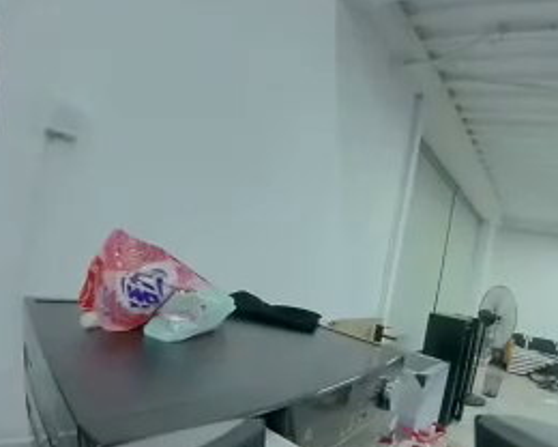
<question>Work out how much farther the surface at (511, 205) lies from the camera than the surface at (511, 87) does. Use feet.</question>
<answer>about 6.8 feet</answer>
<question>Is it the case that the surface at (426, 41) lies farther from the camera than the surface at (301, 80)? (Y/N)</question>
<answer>Y</answer>
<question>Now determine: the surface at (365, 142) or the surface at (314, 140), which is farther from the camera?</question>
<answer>the surface at (365, 142)</answer>
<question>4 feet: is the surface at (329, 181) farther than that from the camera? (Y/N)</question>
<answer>Y</answer>
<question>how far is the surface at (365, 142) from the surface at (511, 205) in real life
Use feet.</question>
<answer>about 12.2 feet</answer>
